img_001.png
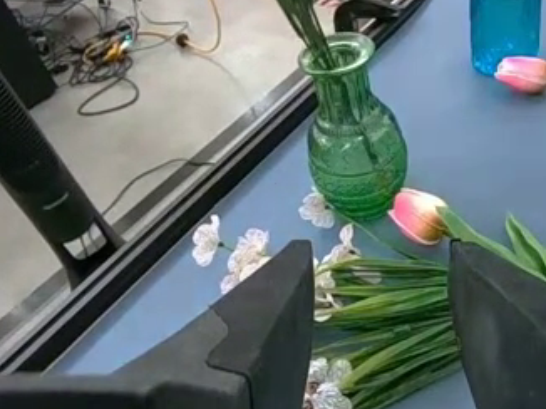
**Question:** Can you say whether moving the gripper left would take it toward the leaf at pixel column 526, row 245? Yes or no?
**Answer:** no

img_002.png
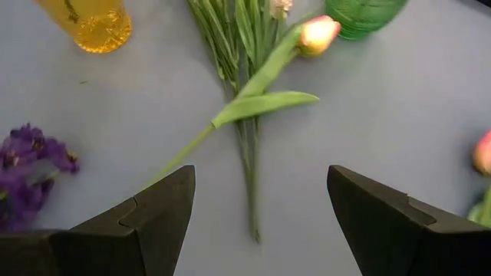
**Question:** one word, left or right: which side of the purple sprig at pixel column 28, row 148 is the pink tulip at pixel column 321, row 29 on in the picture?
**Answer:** right

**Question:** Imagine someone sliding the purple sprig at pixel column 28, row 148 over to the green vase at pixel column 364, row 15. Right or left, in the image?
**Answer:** right

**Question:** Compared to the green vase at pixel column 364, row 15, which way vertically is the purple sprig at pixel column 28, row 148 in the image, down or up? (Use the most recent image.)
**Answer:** down

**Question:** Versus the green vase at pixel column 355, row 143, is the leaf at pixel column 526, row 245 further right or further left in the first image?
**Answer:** right

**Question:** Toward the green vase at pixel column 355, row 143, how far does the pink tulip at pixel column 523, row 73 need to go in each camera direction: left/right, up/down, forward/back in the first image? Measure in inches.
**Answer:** 5.9 to the left, then 2.6 down, then 4.1 back

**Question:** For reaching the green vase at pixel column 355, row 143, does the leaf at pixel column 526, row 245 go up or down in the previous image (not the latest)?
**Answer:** up

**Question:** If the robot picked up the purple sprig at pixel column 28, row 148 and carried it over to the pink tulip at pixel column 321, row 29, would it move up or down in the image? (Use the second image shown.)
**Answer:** up

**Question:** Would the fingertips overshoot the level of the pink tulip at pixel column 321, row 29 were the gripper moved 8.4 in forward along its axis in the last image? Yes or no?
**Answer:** yes

